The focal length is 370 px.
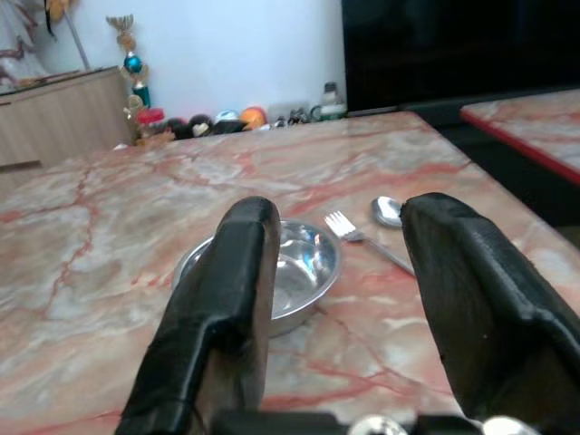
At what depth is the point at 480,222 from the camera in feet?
0.239

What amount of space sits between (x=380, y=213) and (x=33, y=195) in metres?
0.678

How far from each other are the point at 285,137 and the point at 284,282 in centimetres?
53.7

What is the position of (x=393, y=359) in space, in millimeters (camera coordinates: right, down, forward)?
(78, 105, 262)

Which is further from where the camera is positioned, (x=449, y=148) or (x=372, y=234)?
(x=449, y=148)

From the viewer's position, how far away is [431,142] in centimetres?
66.6

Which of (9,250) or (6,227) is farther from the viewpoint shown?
(6,227)

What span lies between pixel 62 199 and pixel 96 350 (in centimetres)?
46.0

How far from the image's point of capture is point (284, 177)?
608mm

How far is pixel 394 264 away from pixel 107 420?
27.2 centimetres

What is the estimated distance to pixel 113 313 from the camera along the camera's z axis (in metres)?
0.354

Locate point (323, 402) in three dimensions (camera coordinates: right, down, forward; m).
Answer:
(0.025, 0.125, 0.240)

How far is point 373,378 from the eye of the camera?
0.250 m

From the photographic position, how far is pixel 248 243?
0.226 ft

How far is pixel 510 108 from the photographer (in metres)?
0.784

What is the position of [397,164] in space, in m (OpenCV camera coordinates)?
(0.181, -0.083, 0.591)

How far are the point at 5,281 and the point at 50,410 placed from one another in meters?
0.247

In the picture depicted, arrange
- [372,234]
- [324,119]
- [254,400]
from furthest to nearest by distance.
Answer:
[324,119], [372,234], [254,400]

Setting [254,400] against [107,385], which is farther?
[107,385]

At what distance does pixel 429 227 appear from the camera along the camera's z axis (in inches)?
3.31

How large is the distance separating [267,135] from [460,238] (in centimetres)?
82.3

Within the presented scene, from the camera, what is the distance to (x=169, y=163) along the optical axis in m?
0.777

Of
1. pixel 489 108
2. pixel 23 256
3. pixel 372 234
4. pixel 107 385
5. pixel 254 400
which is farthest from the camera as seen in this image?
pixel 489 108
